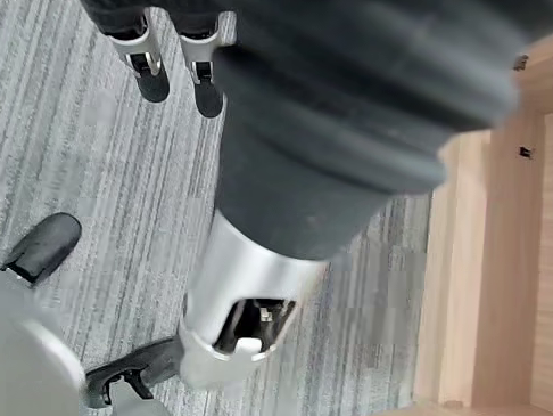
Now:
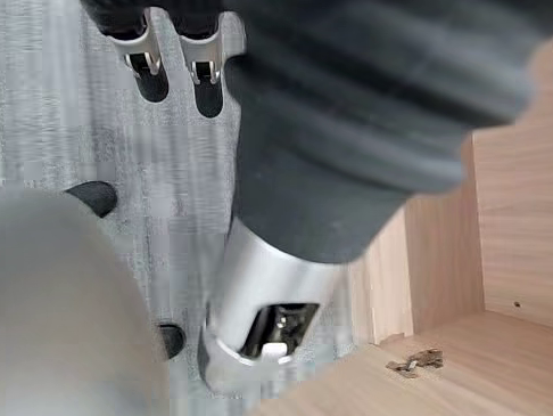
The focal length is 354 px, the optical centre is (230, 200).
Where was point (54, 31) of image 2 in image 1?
hidden
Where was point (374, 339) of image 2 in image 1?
[438, 398]
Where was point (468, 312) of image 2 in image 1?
[516, 401]
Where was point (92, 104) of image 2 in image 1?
hidden
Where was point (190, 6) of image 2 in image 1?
on the gripper
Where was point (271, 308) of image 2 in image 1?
on the gripper
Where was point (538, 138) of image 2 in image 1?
out of view
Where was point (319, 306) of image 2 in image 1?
on the gripper
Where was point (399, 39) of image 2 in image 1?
on the gripper
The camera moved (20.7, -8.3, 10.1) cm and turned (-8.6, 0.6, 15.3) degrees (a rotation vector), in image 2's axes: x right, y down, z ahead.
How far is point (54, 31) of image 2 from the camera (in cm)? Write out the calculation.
In image 1: hidden, so can't triangulate
Depth ≈ 51.4 cm
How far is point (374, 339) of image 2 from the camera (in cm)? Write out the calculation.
In image 1: (438, 398)
Lens distortion: small
Without the rotation = (438, 398) rotated by (8.6, -0.6, -15.3) degrees = (457, 277)
Disparity in x = 457 - 374 = 83 px
Pixels from centre = 457 - 230 = 227 px
Depth = (focal length × move right - pixels from centre × move ahead) / disparity = (354 × 20.7 - 227 × 10.1) / 83 = (7327.8 - 2292.7) / 83 = 5035.1 / 83 = 60.7 cm
